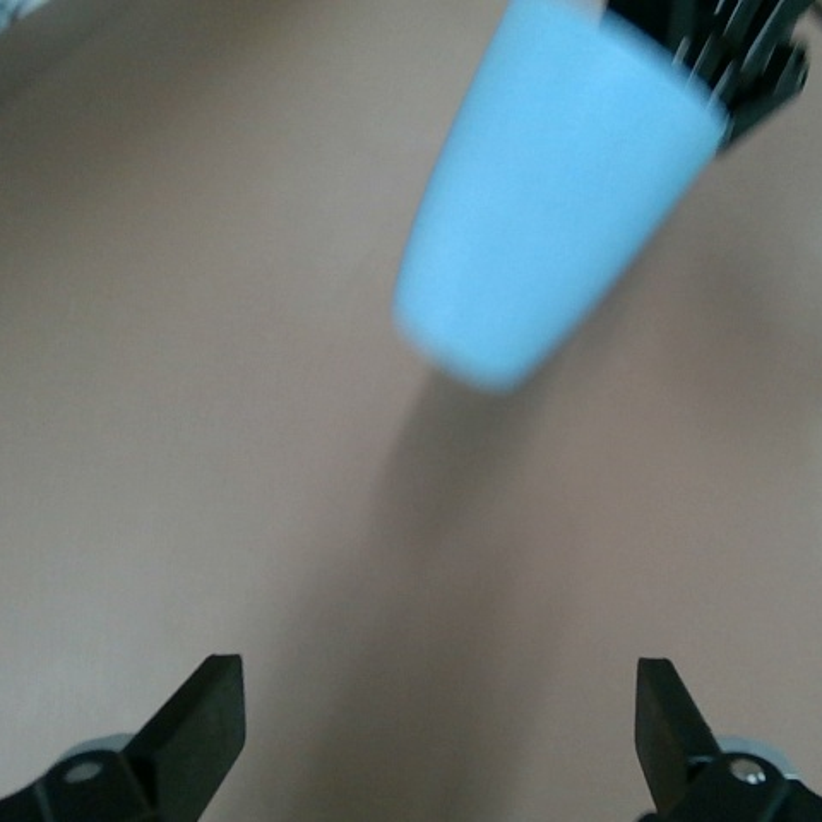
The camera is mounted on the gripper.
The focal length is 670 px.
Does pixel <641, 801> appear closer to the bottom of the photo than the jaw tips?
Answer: Yes
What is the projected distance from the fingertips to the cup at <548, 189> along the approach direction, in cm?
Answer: 6.8 cm
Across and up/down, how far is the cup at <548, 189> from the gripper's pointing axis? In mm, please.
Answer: Right by 31 mm, up by 133 mm
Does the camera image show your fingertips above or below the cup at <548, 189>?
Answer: Below
